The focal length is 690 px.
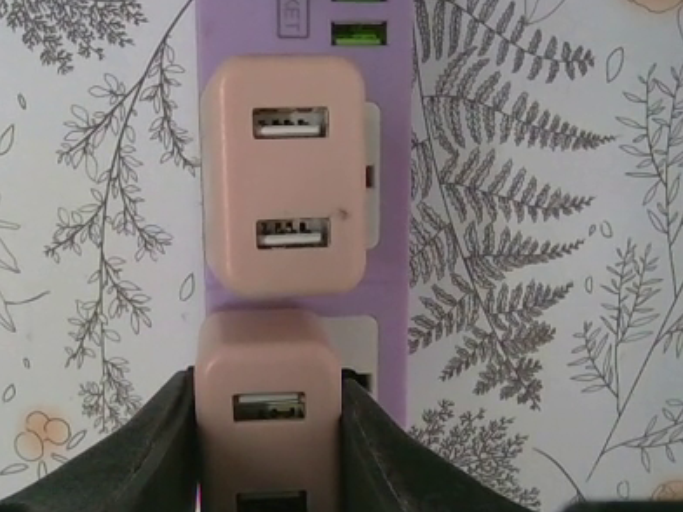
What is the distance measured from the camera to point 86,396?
193 millimetres

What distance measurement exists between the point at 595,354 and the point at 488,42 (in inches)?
3.90

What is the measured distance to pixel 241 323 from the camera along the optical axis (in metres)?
0.13

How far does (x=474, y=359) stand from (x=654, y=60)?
3.88 inches

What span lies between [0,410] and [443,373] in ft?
0.43

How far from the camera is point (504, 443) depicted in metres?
0.22

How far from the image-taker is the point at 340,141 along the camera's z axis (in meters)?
0.11

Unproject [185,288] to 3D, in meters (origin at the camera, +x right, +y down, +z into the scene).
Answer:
(-0.045, 0.009, 0.193)

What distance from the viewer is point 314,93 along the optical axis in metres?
0.11

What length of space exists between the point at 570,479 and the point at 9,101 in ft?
0.67

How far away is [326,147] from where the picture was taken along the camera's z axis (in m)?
0.11

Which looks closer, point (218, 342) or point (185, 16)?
point (218, 342)

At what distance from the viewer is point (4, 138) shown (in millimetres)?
178

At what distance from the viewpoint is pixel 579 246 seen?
8.29 inches

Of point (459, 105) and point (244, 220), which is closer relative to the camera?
point (244, 220)

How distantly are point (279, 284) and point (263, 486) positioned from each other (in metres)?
0.03

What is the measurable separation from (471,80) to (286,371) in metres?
0.12

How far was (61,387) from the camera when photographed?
19.2 cm

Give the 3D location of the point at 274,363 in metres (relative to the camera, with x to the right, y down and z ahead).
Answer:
(-0.012, 0.018, 0.115)

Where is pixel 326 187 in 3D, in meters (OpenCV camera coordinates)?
(-0.003, -0.011, 0.113)

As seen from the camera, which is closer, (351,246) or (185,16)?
(351,246)

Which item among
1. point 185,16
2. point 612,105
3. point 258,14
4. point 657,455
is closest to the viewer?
point 258,14

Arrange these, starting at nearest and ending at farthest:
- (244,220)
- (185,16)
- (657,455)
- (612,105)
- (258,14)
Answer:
(244,220)
(258,14)
(185,16)
(612,105)
(657,455)
